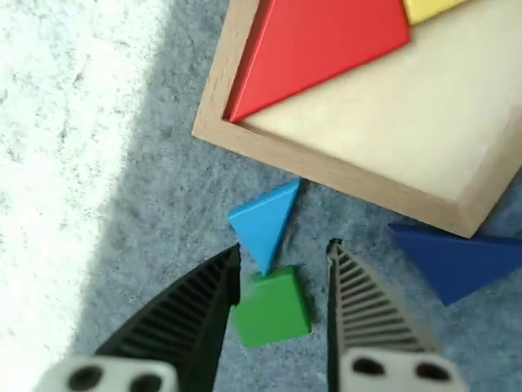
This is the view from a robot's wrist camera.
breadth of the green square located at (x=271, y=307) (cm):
4
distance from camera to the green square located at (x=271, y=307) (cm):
17
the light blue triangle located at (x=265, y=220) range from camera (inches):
6
